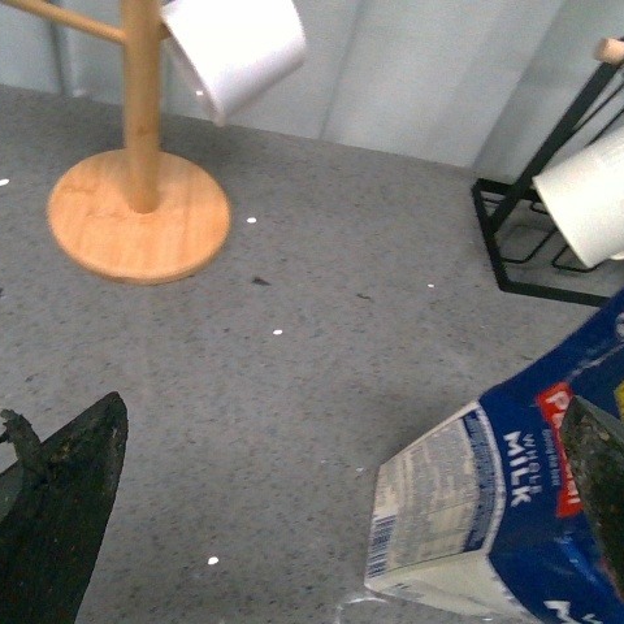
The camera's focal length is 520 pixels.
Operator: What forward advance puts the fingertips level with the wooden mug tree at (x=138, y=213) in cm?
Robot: 28.9 centimeters
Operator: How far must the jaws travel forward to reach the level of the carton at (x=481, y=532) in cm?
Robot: 5.6 centimeters
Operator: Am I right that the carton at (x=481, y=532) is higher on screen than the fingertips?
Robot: no
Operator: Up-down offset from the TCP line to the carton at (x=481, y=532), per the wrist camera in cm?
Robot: 10.4 centimeters down
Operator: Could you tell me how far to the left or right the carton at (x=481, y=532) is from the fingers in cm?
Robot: 6.6 centimeters right
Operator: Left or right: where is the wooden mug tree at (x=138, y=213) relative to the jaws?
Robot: left
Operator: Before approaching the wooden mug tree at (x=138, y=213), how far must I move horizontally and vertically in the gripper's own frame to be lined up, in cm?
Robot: 12.0 centimeters left; 5.2 centimeters down
